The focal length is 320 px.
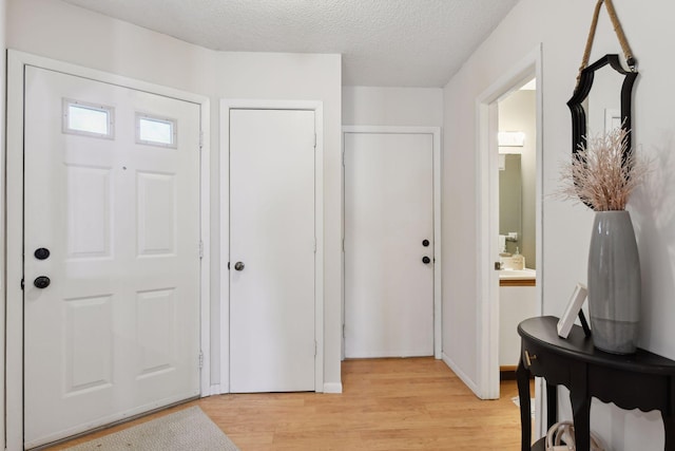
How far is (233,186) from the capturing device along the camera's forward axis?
7.68 ft

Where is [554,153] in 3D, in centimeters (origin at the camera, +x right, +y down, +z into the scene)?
(105, -35, 156)

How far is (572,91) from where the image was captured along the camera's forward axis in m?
1.44

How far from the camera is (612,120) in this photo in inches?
48.0

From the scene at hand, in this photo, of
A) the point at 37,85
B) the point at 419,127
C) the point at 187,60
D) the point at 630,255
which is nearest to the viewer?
the point at 630,255

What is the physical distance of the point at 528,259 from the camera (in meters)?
2.91

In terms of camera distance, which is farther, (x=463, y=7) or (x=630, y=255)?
(x=463, y=7)

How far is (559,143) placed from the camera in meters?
1.53

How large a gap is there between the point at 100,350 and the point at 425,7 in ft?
9.20

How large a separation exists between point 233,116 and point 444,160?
6.10ft

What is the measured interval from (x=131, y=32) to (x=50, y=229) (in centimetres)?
131

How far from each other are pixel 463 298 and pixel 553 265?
1.07 m

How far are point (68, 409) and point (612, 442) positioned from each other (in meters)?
2.68

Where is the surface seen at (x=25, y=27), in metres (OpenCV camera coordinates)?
(-1.68, -1.06, 1.73)

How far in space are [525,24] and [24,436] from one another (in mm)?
3502

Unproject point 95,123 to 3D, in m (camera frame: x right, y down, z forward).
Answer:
(-1.45, -0.61, 1.93)

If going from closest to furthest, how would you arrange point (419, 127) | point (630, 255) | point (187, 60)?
1. point (630, 255)
2. point (187, 60)
3. point (419, 127)

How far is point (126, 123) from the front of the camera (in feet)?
6.63

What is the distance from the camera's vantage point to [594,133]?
1306mm

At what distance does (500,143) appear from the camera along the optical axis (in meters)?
2.96

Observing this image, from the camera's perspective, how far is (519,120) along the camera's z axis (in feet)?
9.75

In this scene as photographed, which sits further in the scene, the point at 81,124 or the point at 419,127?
the point at 419,127

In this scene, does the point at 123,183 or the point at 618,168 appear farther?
the point at 123,183
